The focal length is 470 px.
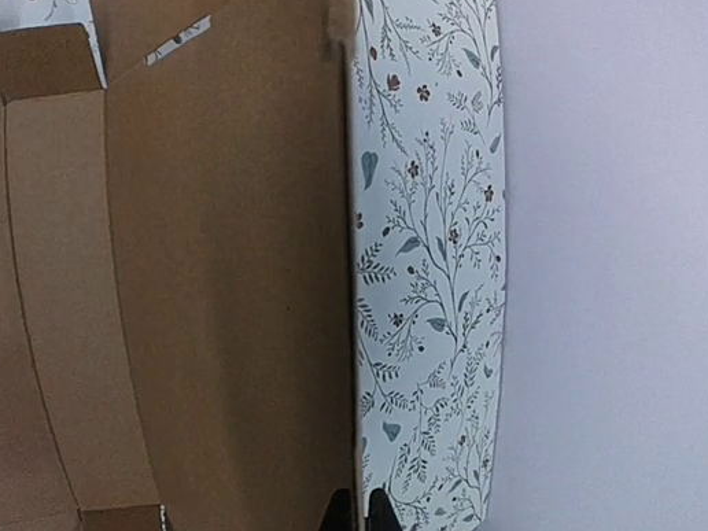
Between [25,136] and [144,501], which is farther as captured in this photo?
[144,501]

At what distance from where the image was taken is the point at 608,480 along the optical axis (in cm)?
47.4

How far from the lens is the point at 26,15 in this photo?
7.77 inches

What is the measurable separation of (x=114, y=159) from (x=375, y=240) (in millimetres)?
233

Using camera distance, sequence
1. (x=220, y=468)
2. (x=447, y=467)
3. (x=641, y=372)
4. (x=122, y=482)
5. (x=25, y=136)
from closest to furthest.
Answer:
(x=220, y=468), (x=25, y=136), (x=122, y=482), (x=641, y=372), (x=447, y=467)

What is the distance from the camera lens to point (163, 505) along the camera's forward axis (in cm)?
25.7

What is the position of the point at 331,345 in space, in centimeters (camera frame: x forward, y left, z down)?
(10.0, 0.5, 1.7)

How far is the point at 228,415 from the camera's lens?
0.156 m

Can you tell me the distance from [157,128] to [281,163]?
9.3 cm

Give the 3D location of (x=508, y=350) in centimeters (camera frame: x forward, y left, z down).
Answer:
(56.6, -19.6, 10.8)

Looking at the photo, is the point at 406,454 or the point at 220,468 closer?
the point at 220,468

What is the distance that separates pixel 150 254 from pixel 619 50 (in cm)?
45.7

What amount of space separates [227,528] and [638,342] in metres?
0.439

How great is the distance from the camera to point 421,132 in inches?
16.44

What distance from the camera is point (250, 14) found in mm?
110

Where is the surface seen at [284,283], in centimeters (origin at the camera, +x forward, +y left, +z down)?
(11.4, 1.7, 0.4)

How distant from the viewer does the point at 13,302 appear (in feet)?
0.693

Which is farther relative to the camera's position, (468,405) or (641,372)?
(468,405)

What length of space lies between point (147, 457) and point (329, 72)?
26.2 centimetres

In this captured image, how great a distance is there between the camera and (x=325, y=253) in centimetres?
9.7

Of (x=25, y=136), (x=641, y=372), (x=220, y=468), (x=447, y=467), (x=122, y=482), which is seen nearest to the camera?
(x=220, y=468)

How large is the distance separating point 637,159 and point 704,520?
1.363 feet

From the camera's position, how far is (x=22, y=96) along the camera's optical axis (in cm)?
19.9
